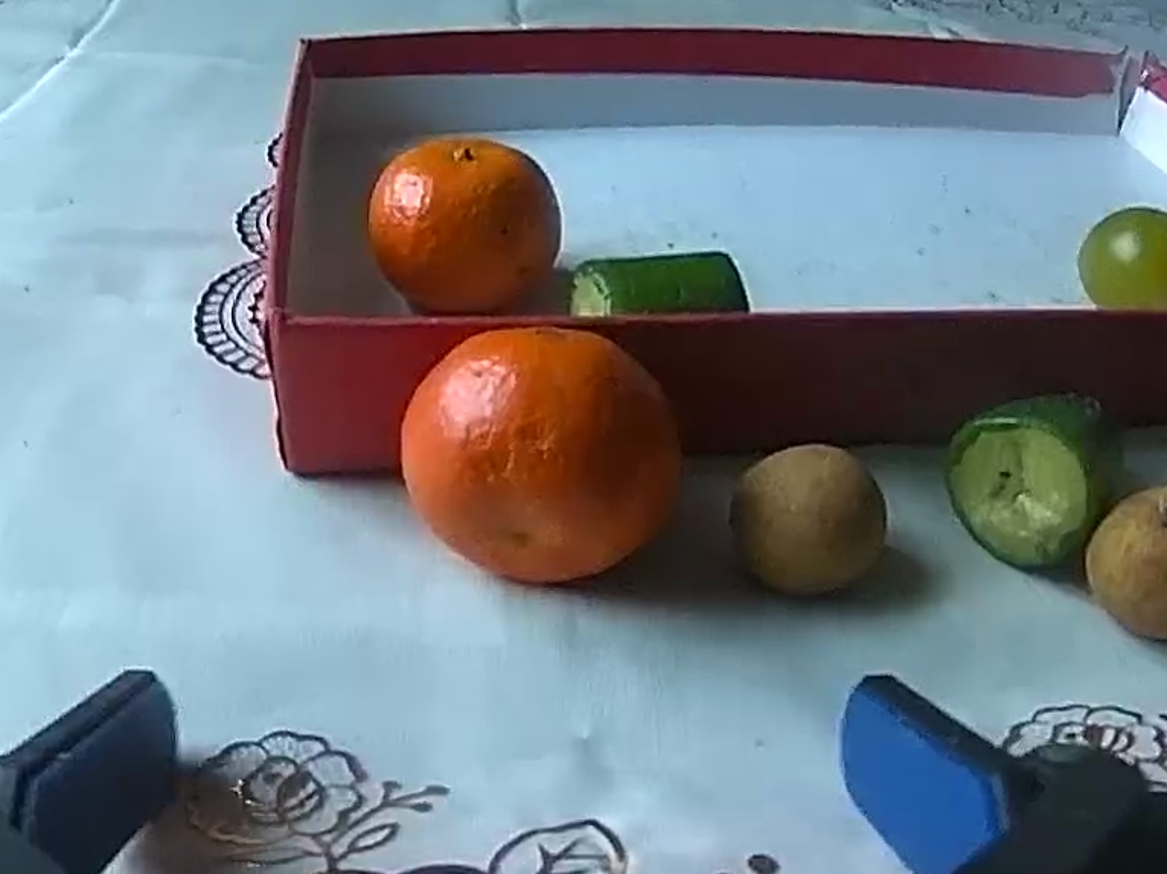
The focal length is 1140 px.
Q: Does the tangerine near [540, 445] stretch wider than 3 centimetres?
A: Yes.
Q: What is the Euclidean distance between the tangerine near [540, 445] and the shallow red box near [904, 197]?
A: ~21.6 centimetres.
